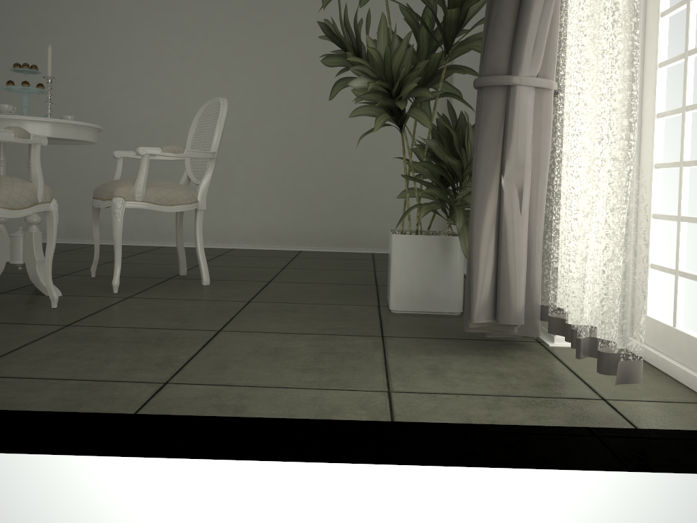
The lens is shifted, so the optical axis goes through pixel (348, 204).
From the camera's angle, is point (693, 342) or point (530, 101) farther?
point (530, 101)

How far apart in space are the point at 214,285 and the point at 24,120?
1.25 meters

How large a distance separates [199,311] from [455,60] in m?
3.29

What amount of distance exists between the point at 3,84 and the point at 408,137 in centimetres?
358

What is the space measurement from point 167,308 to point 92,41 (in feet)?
11.5

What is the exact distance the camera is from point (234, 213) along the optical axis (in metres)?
5.25

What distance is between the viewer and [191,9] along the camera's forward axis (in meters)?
5.21

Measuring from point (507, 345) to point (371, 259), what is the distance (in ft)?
8.51

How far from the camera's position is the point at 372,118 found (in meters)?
5.20

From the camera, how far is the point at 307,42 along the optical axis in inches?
204

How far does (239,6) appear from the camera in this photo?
5.20 m

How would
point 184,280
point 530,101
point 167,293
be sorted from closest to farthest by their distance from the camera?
point 530,101, point 167,293, point 184,280

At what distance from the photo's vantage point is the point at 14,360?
1833 millimetres

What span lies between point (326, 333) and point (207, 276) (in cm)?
124

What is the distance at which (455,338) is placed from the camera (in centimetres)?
227

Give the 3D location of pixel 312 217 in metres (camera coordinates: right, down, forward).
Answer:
(-0.31, 0.11, 5.24)

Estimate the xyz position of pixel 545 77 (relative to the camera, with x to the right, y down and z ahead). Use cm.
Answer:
(67, -43, 205)

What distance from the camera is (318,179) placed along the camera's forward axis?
5.22 metres

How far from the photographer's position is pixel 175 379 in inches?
66.8

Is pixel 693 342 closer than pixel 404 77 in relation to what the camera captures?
Yes

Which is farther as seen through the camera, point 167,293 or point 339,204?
point 339,204

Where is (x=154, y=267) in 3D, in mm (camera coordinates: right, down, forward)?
(-1270, 410, 3940)

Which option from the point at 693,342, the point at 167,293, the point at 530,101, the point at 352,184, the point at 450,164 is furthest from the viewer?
the point at 352,184
